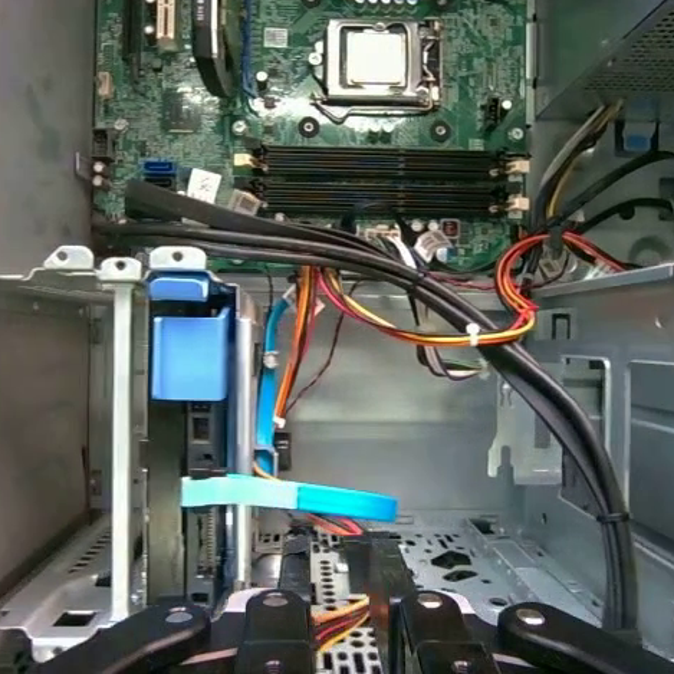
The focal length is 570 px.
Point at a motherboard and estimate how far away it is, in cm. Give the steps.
Position in the image: (355, 107)
Edges: (95, 126), (526, 126)
Apparent span = 526 − 95 = 431 px
Physical span ≈ 24.4 cm
Distance = focal length × physical span ÷ apparent span = 570 × 24.4 ÷ 431 = 32.3 cm
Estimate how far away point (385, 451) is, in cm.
33.6
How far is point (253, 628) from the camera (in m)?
0.096
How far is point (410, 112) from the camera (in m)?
0.320
